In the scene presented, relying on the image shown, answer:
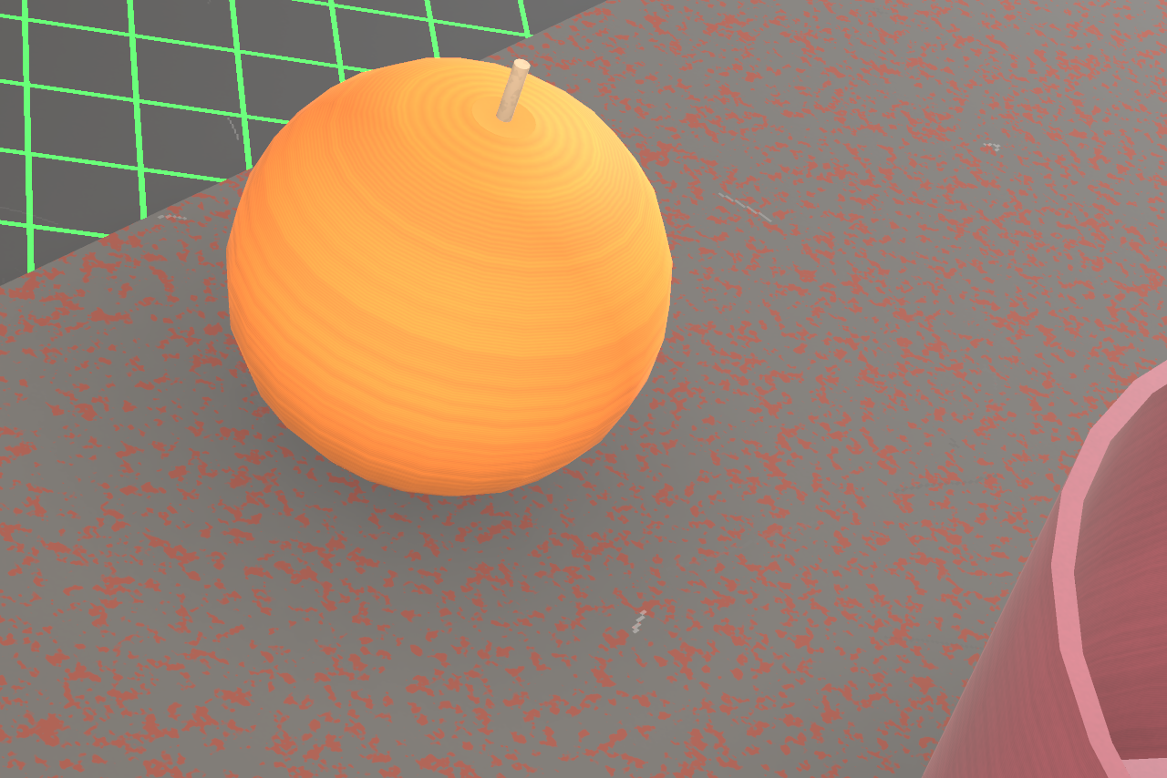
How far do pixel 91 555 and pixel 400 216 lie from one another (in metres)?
0.07

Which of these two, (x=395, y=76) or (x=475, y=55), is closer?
(x=395, y=76)

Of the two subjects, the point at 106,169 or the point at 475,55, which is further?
the point at 475,55

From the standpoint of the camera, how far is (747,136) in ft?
2.04

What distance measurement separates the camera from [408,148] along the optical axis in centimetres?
48.2

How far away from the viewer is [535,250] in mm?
478

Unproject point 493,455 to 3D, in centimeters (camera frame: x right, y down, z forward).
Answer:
(-1.4, 1.0, 48.9)

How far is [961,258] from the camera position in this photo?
0.61 meters

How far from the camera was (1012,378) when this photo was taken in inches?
23.15

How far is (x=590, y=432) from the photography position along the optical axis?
0.50 metres

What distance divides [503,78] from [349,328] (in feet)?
0.16

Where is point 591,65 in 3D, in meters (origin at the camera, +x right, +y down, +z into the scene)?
(0.002, -0.063, 0.625)

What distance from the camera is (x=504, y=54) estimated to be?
0.62m

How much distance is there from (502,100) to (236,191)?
91 mm

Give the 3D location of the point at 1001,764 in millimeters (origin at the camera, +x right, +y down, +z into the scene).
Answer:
(52, 47, 401)

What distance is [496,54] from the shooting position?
2.028ft

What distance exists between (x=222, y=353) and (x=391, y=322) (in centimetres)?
6.2

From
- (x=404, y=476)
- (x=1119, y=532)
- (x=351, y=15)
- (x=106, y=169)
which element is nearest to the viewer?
(x=1119, y=532)

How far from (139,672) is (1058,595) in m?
0.15

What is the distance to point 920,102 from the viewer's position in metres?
0.65

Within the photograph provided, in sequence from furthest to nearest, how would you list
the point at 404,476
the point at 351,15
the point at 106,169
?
the point at 351,15 → the point at 106,169 → the point at 404,476

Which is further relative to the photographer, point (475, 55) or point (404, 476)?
point (475, 55)

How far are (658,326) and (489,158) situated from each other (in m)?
0.04
